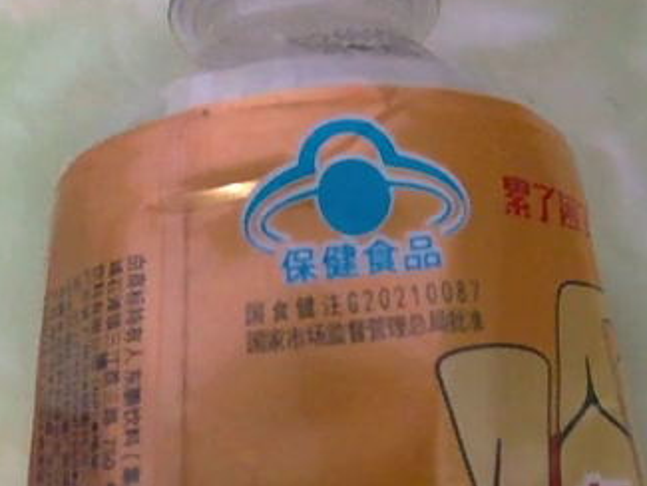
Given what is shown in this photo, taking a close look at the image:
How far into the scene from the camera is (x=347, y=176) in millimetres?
66

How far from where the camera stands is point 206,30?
0.090 m

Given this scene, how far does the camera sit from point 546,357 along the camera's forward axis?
0.066m

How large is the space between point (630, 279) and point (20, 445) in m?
0.094

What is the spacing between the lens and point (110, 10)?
0.129 metres

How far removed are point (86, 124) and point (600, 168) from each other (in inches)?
3.17

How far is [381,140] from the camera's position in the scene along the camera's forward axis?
0.067m

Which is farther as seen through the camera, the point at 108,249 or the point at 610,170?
the point at 610,170

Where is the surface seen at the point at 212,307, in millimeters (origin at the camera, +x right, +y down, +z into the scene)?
(-9, 5, 64)

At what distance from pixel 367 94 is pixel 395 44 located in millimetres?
13

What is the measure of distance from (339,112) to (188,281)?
20 millimetres

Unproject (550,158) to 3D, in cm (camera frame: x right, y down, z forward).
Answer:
(2.2, -0.8, 7.5)

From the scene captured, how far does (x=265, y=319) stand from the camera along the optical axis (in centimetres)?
6.3

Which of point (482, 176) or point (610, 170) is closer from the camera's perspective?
point (482, 176)

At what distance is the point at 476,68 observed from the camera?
11.8 cm

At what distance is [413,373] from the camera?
6.2 cm

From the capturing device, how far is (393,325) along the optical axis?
0.207 feet

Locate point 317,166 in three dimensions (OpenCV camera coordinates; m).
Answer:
(0.000, -0.007, 0.066)
